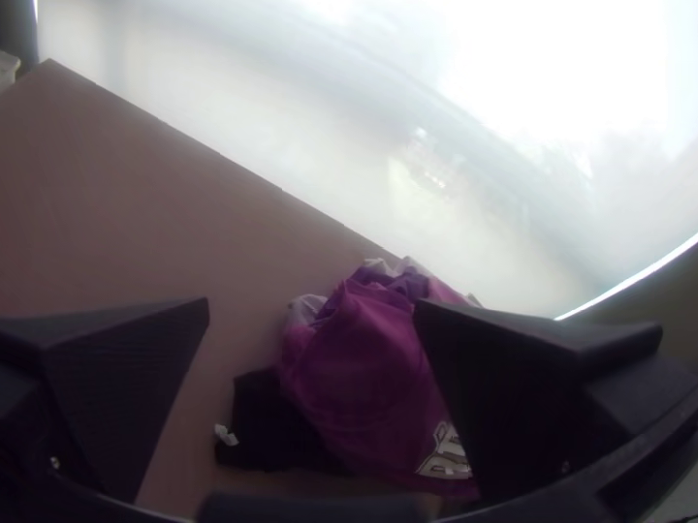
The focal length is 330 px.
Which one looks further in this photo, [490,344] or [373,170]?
[373,170]

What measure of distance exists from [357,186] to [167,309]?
0.65 m

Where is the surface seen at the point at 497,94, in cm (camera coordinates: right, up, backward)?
(25.0, 26.1, -45.3)

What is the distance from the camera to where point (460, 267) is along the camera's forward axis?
790 mm

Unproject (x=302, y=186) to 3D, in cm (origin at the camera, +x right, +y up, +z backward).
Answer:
(-9.1, 15.0, -65.0)

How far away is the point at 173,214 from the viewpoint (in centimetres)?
46.9

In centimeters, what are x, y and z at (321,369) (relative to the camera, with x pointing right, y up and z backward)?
(-2.5, -10.4, -30.8)

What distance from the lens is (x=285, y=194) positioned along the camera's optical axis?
0.57 meters

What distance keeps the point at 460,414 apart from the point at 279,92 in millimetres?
645

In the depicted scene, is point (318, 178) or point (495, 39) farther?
point (318, 178)

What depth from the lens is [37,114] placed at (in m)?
0.40

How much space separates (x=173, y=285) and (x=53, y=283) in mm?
194

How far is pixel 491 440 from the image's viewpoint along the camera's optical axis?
0.07m

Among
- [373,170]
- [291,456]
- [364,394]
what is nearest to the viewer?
[364,394]

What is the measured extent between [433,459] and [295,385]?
184 millimetres

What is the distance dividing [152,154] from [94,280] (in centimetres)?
25.0

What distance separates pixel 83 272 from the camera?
371 mm

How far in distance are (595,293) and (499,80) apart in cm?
60.5

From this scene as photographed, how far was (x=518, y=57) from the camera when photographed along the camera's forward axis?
0.39 metres

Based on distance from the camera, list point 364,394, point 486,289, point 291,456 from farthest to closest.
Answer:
point 486,289, point 291,456, point 364,394

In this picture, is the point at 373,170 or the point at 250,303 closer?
the point at 250,303

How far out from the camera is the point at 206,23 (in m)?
0.49

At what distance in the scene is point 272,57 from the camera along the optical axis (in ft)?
1.73
